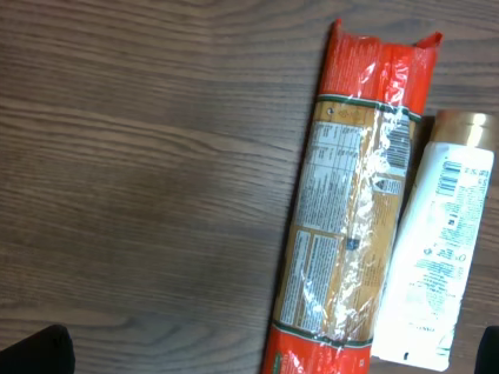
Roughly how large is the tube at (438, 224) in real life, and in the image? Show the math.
Physical size ≈ 21.0 cm
Edges: (407, 363), (464, 112)
Apparent size = √((464 − 407)² + (363 − 112)²) = 257 px
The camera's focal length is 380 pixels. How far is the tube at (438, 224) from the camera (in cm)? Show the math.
Distance = focal length × physical size ÷ apparent size = 380 × 21.0 ÷ 257 = 31.1 cm
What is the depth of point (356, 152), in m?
0.281
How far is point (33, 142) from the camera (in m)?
0.306
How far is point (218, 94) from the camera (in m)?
0.309
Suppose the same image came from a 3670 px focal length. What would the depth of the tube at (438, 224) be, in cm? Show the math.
Distance = focal length × physical size ÷ apparent size = 3670 × 21.0 ÷ 257 = 299.9 cm
